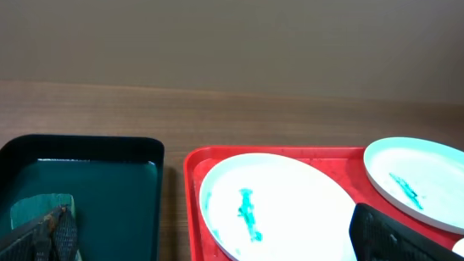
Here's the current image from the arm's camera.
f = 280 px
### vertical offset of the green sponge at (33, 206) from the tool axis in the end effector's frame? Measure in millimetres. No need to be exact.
112 mm down.

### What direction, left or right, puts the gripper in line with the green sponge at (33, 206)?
Left.

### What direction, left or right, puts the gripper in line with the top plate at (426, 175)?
Right.

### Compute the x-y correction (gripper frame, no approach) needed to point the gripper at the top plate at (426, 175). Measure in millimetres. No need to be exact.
314 mm right and 177 mm down.

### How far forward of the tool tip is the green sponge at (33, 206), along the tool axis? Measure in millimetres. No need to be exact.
Approx. 124 mm.

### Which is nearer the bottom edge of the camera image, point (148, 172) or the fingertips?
The fingertips.

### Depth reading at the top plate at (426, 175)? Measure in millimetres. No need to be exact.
Approx. 404 mm.

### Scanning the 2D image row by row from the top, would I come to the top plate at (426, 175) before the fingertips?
Yes.

